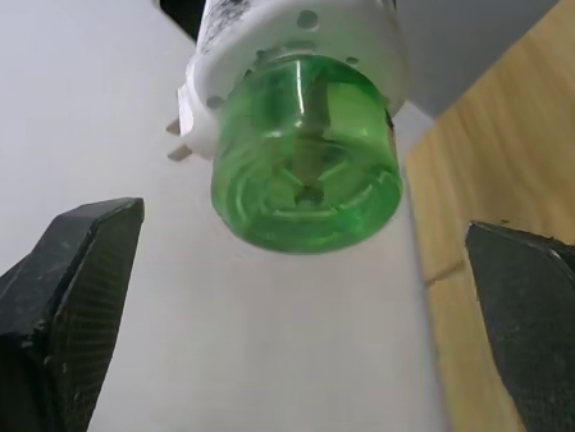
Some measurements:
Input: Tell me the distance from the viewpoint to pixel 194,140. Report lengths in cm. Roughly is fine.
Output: about 14 cm
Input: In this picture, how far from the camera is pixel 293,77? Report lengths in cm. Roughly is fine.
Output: about 11 cm
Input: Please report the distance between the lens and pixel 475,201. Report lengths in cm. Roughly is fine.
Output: about 50 cm
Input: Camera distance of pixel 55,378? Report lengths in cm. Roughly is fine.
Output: about 6 cm
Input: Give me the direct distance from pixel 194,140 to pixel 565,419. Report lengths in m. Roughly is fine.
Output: about 0.11 m
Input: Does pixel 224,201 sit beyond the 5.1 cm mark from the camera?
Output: yes
